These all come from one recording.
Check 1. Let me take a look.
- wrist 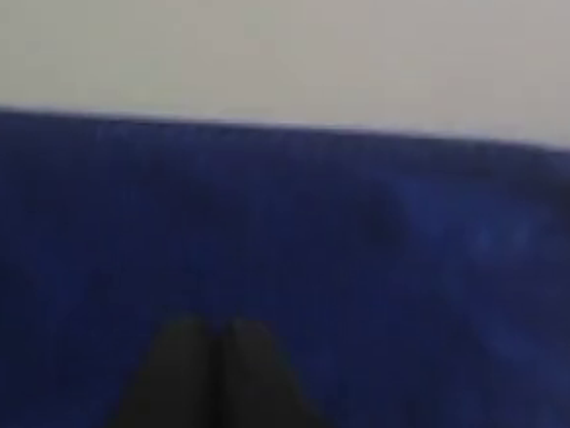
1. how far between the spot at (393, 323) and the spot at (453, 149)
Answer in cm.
approximately 4.0cm
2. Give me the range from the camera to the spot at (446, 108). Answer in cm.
approximately 21.6cm
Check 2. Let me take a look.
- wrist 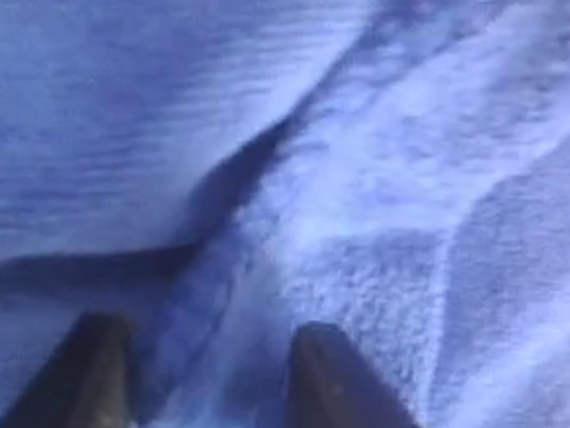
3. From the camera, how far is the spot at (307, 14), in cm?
approximately 10.5cm
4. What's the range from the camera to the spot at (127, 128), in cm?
approximately 10.2cm
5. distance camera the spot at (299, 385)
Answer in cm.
approximately 10.8cm
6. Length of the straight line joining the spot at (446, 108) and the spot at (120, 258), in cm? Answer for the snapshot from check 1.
approximately 7.9cm
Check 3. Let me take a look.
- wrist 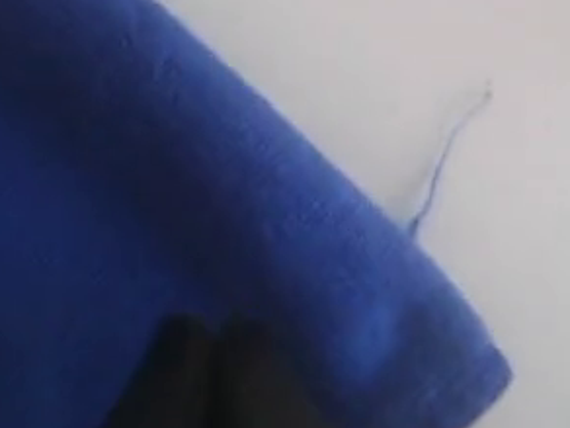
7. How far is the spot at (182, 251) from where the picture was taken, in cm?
approximately 13.9cm
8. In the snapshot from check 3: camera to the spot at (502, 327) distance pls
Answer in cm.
approximately 16.6cm
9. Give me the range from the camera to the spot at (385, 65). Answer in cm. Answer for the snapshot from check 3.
approximately 16.1cm
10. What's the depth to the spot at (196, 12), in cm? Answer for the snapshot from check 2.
approximately 10.1cm
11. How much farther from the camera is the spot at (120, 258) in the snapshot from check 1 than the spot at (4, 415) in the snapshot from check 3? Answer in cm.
5.9cm
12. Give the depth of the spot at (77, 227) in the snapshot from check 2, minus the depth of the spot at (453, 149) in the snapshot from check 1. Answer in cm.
-11.0cm
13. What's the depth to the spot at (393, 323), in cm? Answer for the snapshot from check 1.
approximately 21.0cm
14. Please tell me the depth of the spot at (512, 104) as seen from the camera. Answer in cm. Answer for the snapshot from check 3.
approximately 16.6cm
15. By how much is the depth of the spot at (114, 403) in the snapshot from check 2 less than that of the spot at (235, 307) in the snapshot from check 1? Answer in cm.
10.4cm
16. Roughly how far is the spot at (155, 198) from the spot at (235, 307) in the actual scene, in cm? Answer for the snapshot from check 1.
approximately 2.8cm
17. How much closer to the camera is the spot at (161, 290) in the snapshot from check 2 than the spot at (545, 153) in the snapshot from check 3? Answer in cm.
5.3cm
